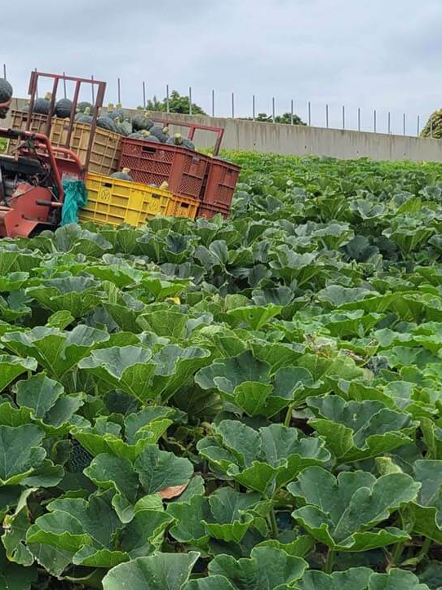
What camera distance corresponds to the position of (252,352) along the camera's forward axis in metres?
2.69

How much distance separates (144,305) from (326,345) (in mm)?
726

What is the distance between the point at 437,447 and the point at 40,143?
5522 millimetres

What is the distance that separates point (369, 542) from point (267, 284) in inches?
121

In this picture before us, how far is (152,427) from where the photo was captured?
2.14 meters

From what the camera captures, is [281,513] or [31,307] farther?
[31,307]

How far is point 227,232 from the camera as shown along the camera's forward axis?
6.06 meters

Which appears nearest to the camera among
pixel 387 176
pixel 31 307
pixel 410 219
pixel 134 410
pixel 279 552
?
pixel 279 552

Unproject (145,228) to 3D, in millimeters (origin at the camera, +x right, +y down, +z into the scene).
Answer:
(-543, -474, 6248)

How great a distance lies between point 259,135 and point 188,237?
2614 cm

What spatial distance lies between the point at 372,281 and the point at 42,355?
305 cm

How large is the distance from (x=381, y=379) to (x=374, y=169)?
13.4m

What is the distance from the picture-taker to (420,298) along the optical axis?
433 cm

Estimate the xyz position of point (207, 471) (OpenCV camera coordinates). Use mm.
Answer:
(-39, 488, 2410)

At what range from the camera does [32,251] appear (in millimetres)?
4571

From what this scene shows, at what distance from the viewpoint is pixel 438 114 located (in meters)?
76.8

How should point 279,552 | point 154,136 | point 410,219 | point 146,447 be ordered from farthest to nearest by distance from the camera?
point 154,136 → point 410,219 → point 146,447 → point 279,552

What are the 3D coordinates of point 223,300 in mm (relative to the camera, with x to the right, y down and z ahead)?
(9, 30, 4307)

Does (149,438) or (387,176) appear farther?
(387,176)

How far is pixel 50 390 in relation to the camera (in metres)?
2.24

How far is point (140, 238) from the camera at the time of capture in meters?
5.53

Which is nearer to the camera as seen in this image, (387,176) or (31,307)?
(31,307)

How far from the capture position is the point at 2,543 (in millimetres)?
1795
